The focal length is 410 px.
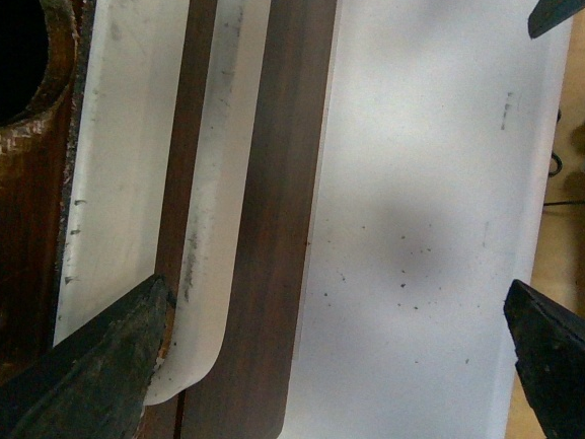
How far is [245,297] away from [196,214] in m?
0.10

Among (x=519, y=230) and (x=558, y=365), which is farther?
(x=519, y=230)

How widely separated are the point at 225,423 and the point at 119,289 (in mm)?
105

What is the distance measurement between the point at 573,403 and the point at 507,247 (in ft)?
0.49

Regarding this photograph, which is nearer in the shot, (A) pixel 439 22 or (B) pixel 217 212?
(B) pixel 217 212

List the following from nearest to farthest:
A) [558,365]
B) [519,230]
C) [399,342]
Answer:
[558,365] → [519,230] → [399,342]

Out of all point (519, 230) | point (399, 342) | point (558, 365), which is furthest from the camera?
point (399, 342)

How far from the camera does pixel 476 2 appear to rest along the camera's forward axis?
0.713 ft

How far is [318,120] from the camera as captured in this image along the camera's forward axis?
0.776 ft

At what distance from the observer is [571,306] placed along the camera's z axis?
842 mm

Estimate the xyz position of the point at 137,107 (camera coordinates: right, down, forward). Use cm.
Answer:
(-3.9, -2.8, 10.1)

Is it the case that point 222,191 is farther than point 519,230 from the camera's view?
No

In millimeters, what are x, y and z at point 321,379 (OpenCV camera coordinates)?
(19, 101, 255)

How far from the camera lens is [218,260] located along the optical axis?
9.0 centimetres

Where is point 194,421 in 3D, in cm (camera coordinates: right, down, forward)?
(-3.7, 7.6, 15.1)

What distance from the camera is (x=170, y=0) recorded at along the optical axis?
0.345 ft

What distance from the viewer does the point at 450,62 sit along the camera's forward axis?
22.2cm

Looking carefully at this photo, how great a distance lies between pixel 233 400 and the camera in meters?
0.18

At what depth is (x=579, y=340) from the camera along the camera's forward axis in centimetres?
7.6

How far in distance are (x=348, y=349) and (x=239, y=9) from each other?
0.21 m

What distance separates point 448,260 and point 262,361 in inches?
4.54

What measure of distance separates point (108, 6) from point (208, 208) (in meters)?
0.05

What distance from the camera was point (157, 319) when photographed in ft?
0.31
